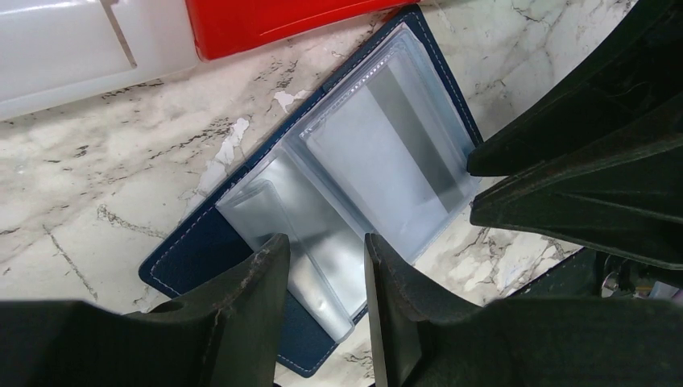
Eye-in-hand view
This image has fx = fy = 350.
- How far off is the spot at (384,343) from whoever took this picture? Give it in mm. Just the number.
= 88
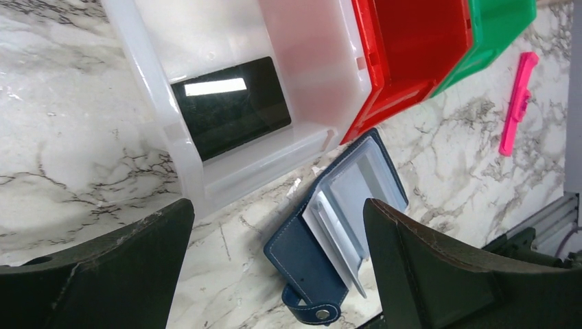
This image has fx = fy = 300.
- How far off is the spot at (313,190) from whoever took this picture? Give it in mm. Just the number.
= 251
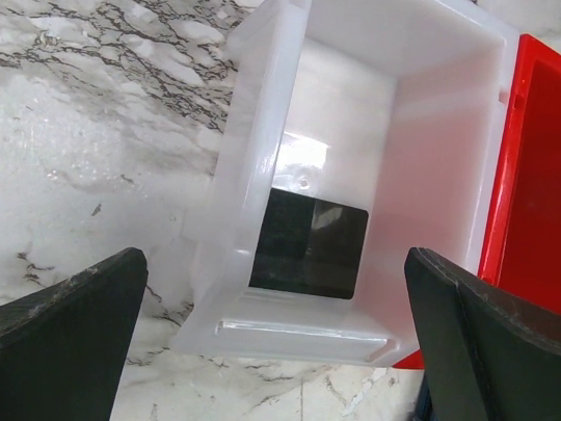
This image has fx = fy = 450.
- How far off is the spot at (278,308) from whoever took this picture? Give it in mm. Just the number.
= 228
